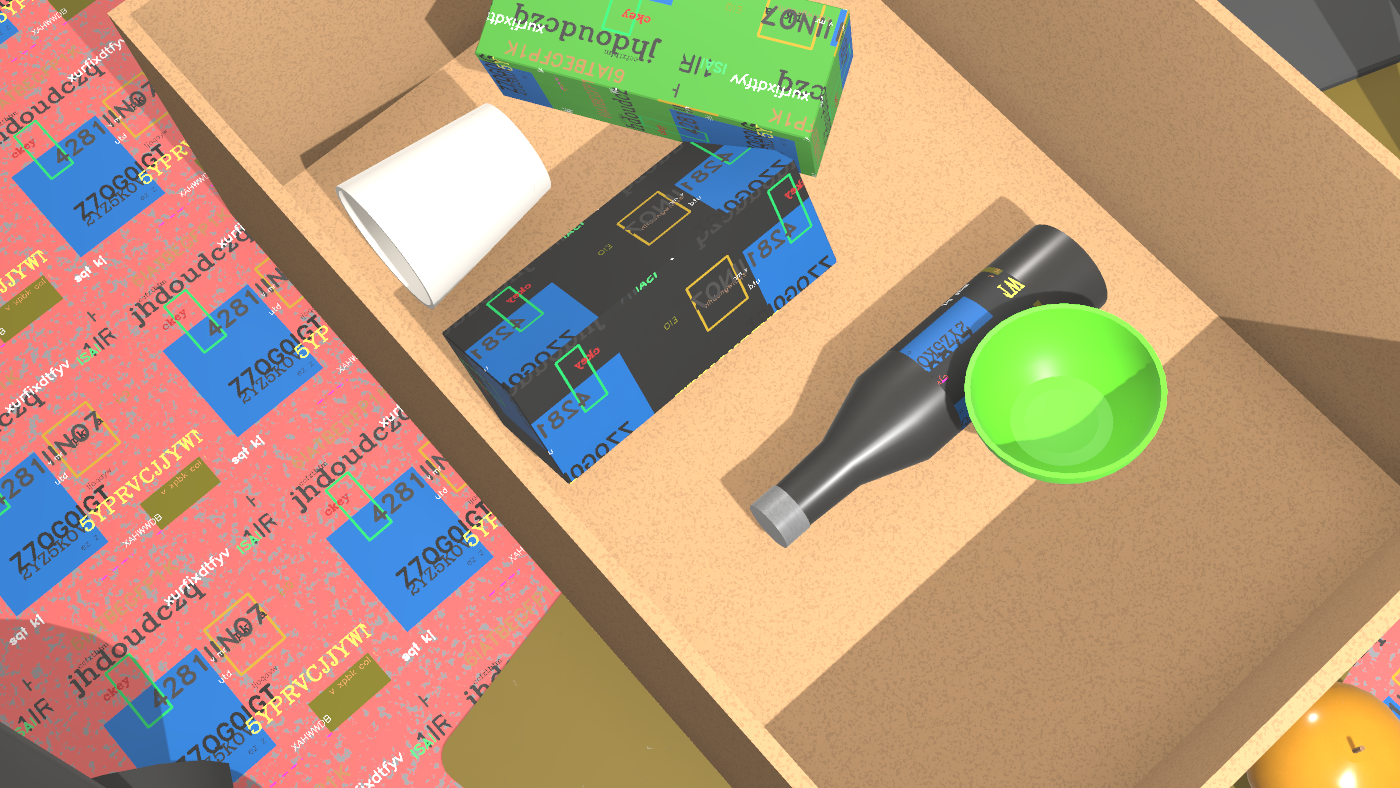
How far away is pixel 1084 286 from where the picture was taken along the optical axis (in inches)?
36.48

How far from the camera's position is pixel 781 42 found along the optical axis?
0.881 meters

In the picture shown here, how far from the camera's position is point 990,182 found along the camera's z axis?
1.007 m

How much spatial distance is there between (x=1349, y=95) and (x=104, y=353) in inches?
30.13

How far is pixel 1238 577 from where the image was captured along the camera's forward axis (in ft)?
3.038

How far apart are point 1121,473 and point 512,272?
0.370 m

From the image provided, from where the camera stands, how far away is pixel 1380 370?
88.2cm

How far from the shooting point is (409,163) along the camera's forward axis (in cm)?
92.5

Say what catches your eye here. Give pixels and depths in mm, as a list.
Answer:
- box (680, 67): 885 mm
- bottle (925, 381): 902 mm

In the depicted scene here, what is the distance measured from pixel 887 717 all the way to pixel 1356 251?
13.37 inches

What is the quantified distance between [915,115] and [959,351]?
0.187 metres

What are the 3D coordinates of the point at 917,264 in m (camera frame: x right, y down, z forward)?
(0.129, -0.077, 0.990)

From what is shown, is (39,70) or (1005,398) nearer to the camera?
(1005,398)

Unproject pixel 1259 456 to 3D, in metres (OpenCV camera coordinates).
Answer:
(0.317, 0.035, 0.949)

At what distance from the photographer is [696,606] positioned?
3.025 ft

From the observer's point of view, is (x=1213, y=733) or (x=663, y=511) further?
(x=663, y=511)

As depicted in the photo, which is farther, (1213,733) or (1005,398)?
(1005,398)

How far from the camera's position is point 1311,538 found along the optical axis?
0.933m
